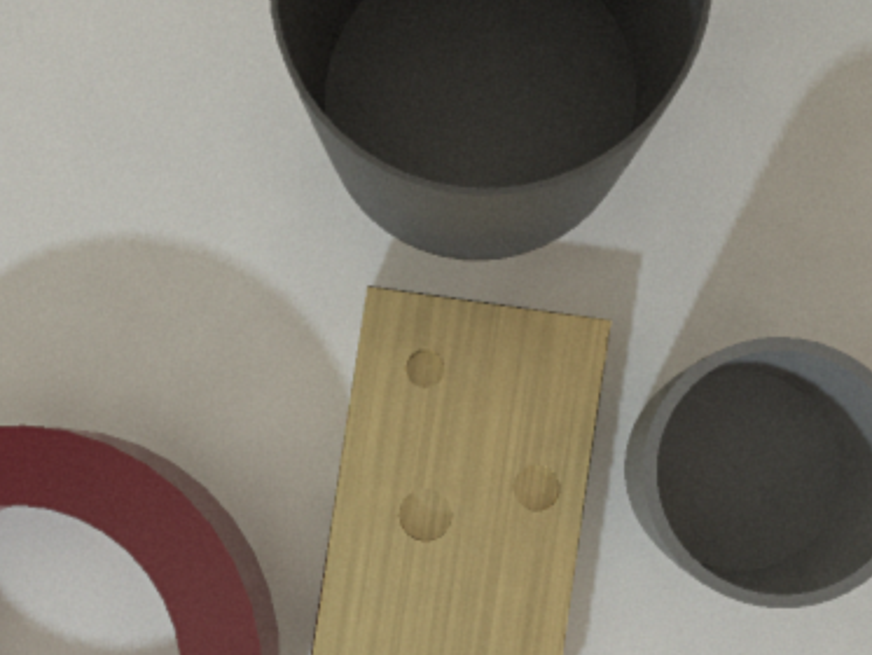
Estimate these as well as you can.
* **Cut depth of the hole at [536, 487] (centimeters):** 0.4
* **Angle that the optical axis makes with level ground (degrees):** 83
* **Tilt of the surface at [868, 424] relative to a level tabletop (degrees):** 88
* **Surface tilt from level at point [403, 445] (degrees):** 0
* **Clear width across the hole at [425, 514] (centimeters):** 1.2
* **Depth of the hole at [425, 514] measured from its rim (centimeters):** 0.4
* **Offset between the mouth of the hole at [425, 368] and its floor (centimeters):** 0.6
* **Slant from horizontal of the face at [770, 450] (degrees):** 0
